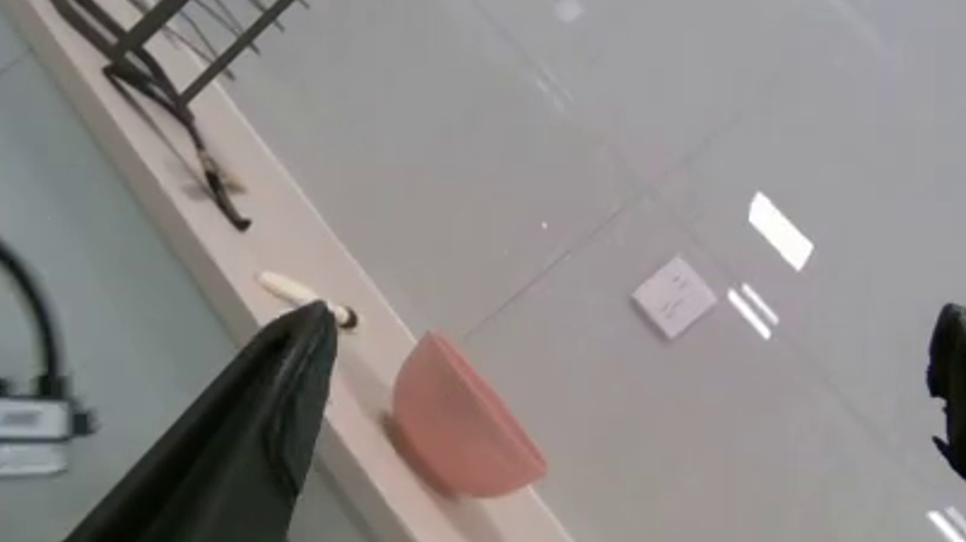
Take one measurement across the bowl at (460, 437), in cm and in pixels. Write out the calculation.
Real size ≈ 12.0 cm
Endpoints: (403, 370), (508, 492)
Size in the image = √((508 − 403)² + (492 − 370)²) = 161 px
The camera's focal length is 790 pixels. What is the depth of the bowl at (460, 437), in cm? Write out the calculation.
Depth = focal length × real size ÷ size in the image = 790 × 12.0 ÷ 161 = 58.9 cm
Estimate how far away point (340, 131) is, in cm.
119.3
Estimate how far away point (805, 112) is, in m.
1.073
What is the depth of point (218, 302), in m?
0.492
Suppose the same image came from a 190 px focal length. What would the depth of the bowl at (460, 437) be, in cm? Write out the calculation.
Depth = focal length × real size ÷ size in the image = 190 × 12.0 ÷ 161 = 14.2 cm
